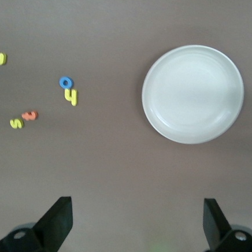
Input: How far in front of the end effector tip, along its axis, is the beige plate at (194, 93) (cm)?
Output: approximately 30.6 centimetres
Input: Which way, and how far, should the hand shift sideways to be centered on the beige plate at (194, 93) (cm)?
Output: 9.5 centimetres right
